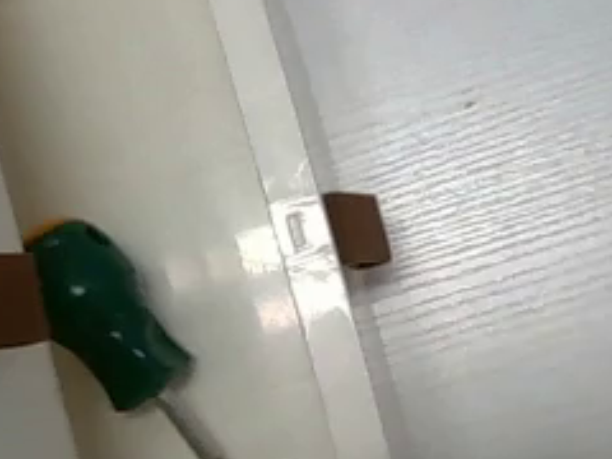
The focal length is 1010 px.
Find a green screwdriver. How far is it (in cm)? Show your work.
Position in the image: (100, 317)
Endpoints: (100, 383), (171, 338)
Size in pixels = √((171 − 100)² + (383 − 338)²) = 84 px
Actual size ≈ 2.6 cm
Distance = focal length × actual size / size in pixels = 1010 × 2.6 / 84 = 31.3 cm
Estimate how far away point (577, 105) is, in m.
0.323
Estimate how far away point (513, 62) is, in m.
0.323
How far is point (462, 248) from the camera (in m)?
0.327
